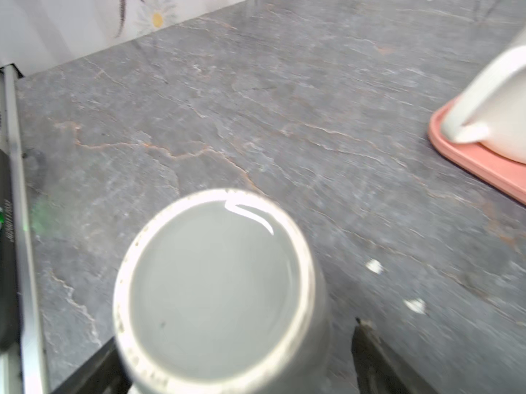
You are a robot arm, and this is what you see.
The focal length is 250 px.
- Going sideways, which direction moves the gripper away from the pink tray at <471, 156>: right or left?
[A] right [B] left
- B
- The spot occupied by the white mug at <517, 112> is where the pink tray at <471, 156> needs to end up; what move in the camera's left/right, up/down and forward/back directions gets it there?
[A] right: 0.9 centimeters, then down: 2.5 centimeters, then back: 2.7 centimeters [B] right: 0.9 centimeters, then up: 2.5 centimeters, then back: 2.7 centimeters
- B
